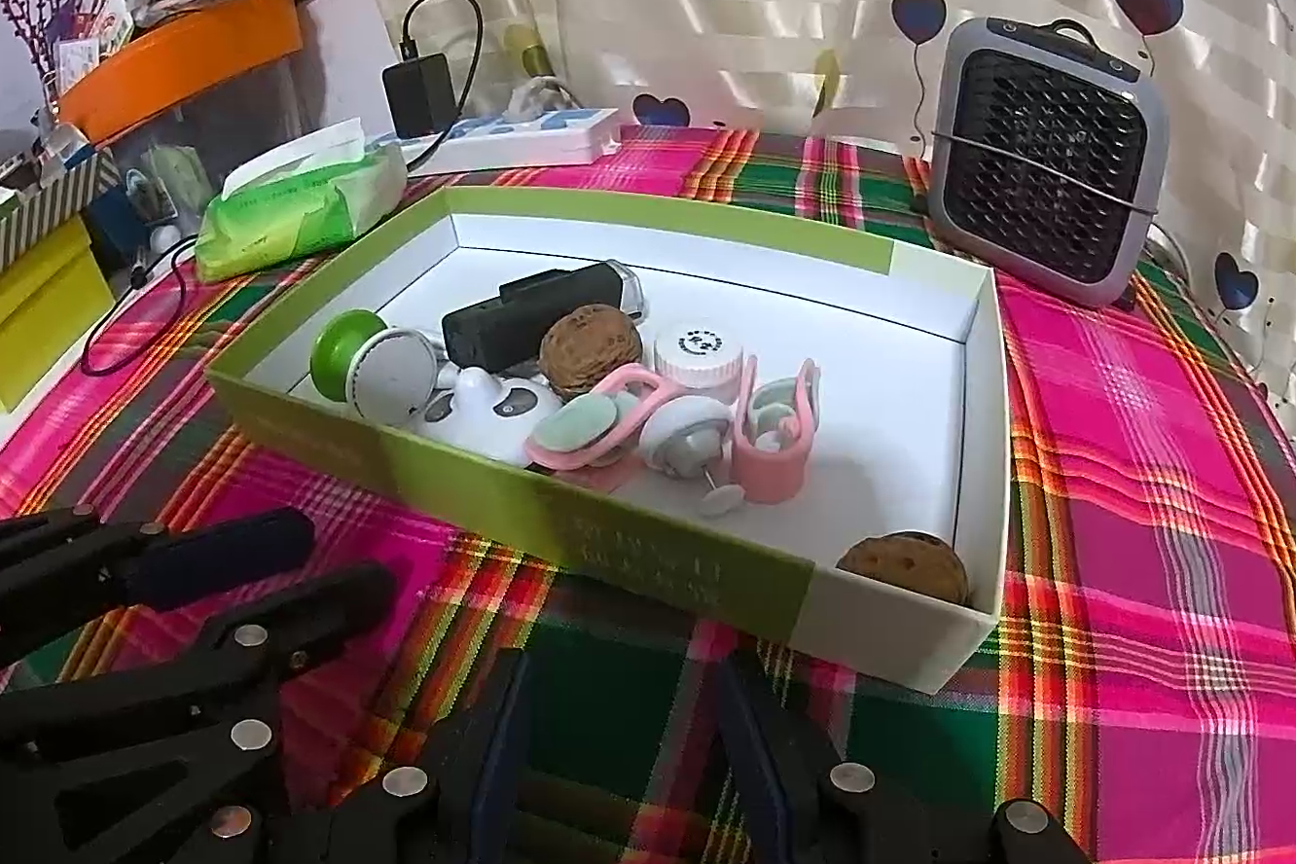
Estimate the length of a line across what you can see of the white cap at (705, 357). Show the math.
True size ≈ 2.7 cm
Edge pixels: (654, 344), (741, 366)
Size in the image = √((741 - 654)² + (366 - 344)²) = 90 px
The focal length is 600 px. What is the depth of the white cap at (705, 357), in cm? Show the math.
Depth = focal length · true size / size in the image = 600 · 2.7 / 90 = 18.0 cm
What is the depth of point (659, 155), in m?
0.36
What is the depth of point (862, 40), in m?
0.29
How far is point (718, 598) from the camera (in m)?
0.13
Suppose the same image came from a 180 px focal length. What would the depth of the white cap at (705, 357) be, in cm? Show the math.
Depth = focal length · true size / size in the image = 180 · 2.7 / 90 = 5.4 cm
